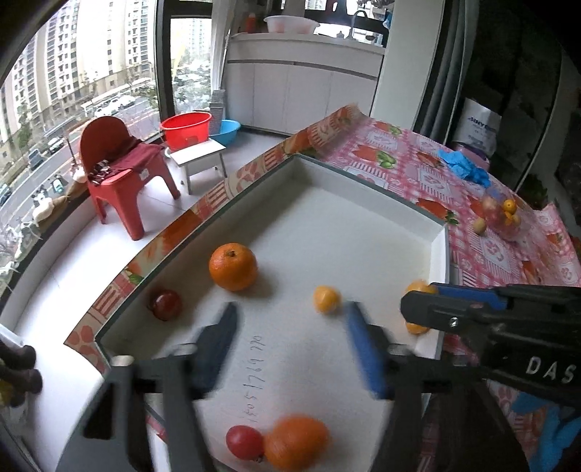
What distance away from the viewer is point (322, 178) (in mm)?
275

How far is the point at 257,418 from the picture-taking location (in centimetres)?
11.7

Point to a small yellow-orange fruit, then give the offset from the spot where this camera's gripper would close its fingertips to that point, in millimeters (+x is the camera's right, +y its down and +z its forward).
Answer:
[327,298], offset (26, 3, 34)

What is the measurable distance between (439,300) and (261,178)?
0.20m

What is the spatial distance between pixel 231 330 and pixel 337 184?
0.749ft

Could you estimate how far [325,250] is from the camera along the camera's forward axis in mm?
216

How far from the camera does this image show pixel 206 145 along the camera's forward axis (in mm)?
1156

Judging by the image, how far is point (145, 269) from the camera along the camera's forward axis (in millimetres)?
158

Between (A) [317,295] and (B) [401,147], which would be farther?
(B) [401,147]

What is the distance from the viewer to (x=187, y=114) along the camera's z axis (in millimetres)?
1227

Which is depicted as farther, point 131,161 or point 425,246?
point 131,161

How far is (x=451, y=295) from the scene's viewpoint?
0.392ft

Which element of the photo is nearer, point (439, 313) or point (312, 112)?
point (439, 313)

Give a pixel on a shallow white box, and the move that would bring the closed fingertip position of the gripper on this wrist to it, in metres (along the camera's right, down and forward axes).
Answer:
(441, 254), offset (0.158, -0.028, 0.070)

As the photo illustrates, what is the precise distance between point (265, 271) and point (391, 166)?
321 mm

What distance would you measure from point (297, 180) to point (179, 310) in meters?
0.21

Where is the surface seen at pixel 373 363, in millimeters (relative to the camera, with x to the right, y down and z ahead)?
(33, 47, 79)

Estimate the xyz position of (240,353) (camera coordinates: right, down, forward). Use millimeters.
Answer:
(-37, 75, 145)

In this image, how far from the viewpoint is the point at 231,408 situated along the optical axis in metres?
0.12

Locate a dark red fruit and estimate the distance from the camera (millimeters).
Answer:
(166, 304), 142 millimeters
